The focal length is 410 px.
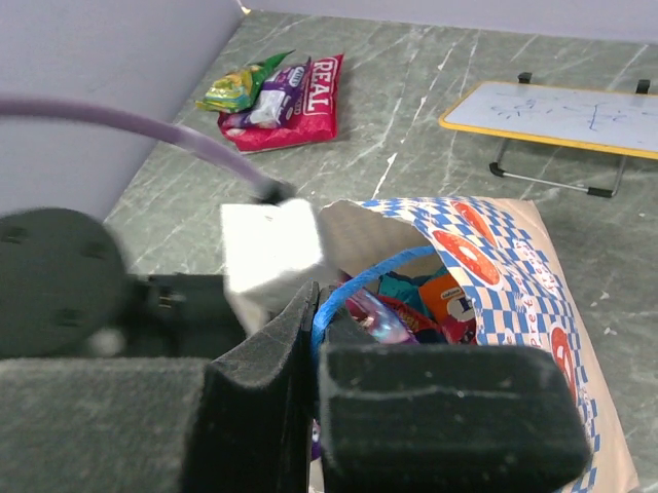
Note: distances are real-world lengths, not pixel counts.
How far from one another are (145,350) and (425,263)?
1.163 feet

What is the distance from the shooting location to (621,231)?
1.592ft

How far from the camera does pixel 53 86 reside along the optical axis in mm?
678

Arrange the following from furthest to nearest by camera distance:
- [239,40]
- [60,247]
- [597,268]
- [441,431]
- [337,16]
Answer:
[239,40] > [337,16] > [597,268] > [60,247] > [441,431]

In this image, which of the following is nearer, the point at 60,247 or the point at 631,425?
the point at 60,247

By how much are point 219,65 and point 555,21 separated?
64.9 cm

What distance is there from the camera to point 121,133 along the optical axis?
800 millimetres

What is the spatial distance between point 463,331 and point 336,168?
0.346 m

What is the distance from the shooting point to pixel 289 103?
666mm

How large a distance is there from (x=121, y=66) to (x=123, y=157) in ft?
0.571

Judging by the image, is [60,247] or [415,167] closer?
[60,247]

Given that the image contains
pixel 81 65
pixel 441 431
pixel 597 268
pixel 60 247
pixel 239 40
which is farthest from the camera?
pixel 239 40

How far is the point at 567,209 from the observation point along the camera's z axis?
51.6 centimetres

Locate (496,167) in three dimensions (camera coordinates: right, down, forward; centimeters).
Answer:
(22.2, -10.6, 56.1)

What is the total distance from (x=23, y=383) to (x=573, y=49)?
756 mm

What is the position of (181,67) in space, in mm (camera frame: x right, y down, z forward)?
(-334, -380, 863)

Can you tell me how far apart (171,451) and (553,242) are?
55.1 centimetres

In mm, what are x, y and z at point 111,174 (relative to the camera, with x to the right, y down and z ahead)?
(-454, -141, 809)

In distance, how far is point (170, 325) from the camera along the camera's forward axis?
0.219 meters

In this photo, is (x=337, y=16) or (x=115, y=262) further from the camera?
(x=337, y=16)

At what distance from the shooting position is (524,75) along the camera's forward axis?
0.582 meters

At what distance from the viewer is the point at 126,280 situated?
15.8 cm

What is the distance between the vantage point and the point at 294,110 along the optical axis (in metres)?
0.674
